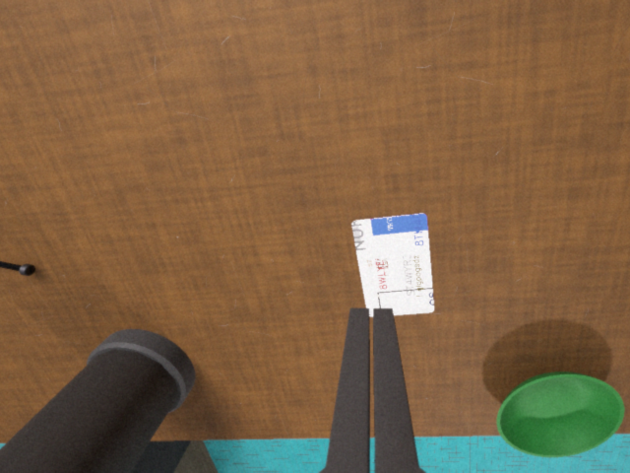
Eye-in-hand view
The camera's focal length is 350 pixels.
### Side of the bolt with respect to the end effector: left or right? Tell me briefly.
Left, I think.

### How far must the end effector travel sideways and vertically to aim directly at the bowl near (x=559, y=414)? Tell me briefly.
Just 17.1 centimetres right and 21.6 centimetres down.

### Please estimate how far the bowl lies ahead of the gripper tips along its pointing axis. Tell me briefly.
Something like 13.8 centimetres.

